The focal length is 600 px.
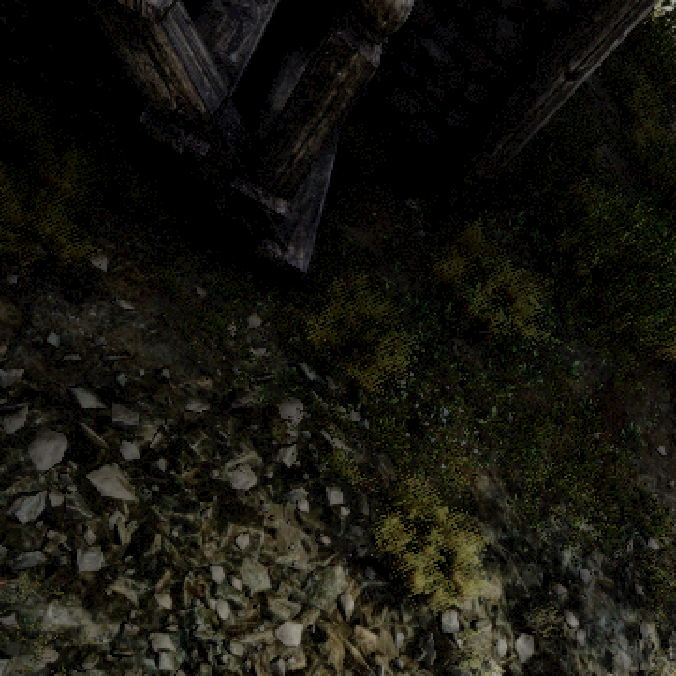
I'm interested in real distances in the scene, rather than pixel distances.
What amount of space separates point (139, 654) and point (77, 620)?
1.03 feet

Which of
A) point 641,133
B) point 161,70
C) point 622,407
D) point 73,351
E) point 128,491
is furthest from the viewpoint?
point 641,133

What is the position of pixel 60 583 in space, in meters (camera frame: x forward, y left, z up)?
(2.55, 1.25, -1.10)

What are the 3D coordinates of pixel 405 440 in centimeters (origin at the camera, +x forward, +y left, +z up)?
(423, -48, -75)

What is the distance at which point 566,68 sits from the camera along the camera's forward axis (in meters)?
5.34

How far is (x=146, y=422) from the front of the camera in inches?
128

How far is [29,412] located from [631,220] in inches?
232

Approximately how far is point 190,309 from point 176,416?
0.78 m

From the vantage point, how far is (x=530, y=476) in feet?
15.3

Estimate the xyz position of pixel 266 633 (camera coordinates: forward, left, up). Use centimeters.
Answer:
(290, 37, -153)

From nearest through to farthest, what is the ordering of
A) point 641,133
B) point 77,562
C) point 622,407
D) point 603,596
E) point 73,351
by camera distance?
point 77,562, point 73,351, point 603,596, point 622,407, point 641,133

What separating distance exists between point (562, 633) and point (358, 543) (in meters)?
1.79

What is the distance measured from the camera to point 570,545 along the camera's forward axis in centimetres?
452

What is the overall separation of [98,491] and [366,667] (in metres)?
1.73

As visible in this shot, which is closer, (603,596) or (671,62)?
(603,596)

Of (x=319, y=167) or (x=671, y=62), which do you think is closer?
(x=319, y=167)

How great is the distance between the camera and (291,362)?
4066 millimetres

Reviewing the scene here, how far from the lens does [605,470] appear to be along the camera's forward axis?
5.13 m

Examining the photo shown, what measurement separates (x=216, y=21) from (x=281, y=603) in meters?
3.65

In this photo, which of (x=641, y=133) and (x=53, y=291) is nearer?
(x=53, y=291)

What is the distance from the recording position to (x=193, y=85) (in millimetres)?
3520

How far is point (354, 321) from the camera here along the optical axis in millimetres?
4515

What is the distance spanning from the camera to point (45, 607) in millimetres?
2463
